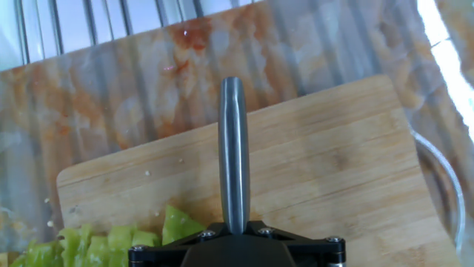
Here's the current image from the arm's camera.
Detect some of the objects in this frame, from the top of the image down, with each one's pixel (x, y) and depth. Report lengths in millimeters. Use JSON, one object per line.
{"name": "wooden cutting board", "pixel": [342, 160], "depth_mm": 314}
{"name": "chopped green pepper", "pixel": [178, 225], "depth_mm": 293}
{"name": "chopped green pepper", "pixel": [86, 231], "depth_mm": 307}
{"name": "chopped green pepper", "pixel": [120, 238], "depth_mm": 293}
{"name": "chopped green pepper", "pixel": [149, 239], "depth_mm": 293}
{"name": "chopped green pepper", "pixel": [70, 242], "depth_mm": 300}

